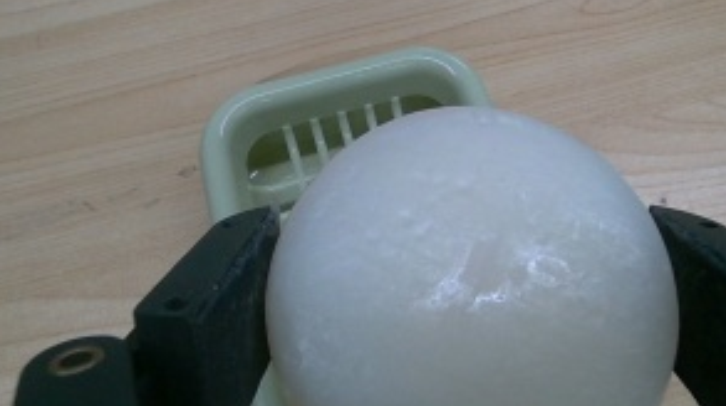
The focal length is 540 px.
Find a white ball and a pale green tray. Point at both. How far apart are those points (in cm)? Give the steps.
White ball: at (472, 303), depth ≈ 7.2 cm
Pale green tray: at (278, 129), depth ≈ 16.4 cm
Difference in the image plane ≈ 6.0 cm
Depth difference = 16.4 − 7.2 = 9.2 cm
Distance = √(difference in the image plane² + depth difference²) = √(6.0² + 9.2²) = 11.0 cm
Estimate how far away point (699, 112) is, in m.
0.194
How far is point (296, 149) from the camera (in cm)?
16.7
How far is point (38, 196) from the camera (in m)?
0.179
